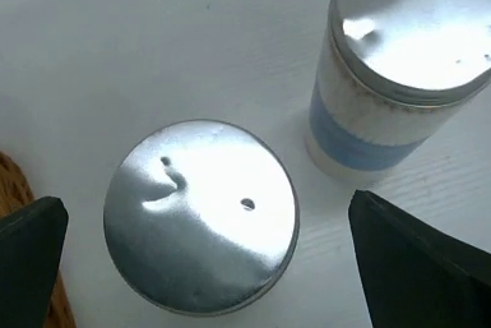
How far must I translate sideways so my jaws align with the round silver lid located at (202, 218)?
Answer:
The arm's lateral step to align the jaws with the round silver lid located at (202, 218) is 0.1 centimeters left.
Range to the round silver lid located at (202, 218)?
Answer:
In camera coordinates, the round silver lid located at (202, 218) has a depth of 14.6 centimeters.
